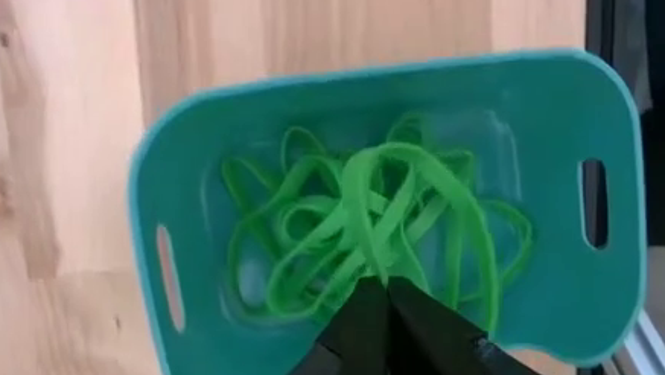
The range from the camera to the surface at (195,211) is 18.4 cm.
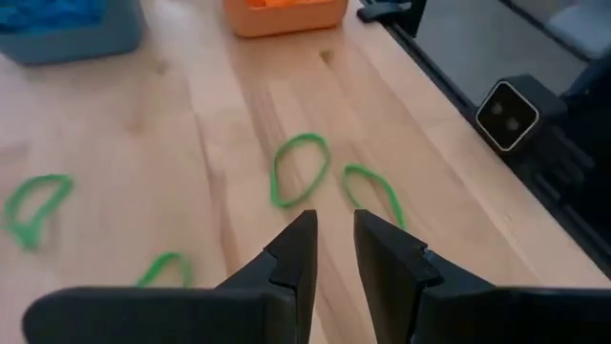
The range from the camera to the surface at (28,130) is 27.6 cm.
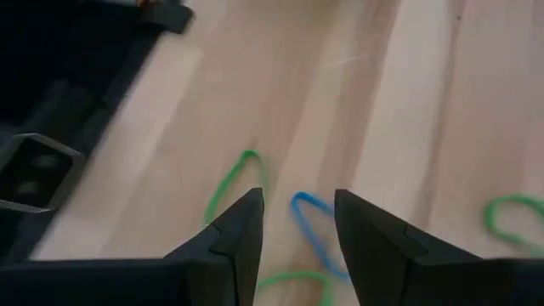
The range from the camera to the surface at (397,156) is 17.6 cm.
